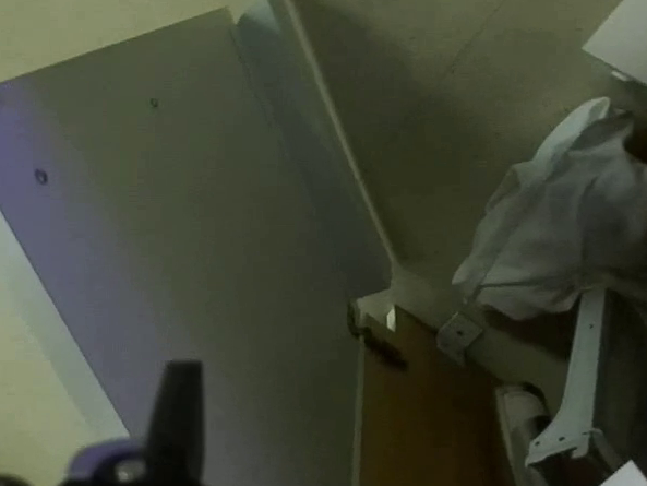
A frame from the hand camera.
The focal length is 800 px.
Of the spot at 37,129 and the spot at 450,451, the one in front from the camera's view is the spot at 37,129.
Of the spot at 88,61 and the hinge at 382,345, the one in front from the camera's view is the spot at 88,61.
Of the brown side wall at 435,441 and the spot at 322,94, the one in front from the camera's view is the brown side wall at 435,441.
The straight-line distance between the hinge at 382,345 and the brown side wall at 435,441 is 191 millimeters.
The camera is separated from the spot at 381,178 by 1247 millimeters.
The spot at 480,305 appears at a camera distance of 1304 millimeters.
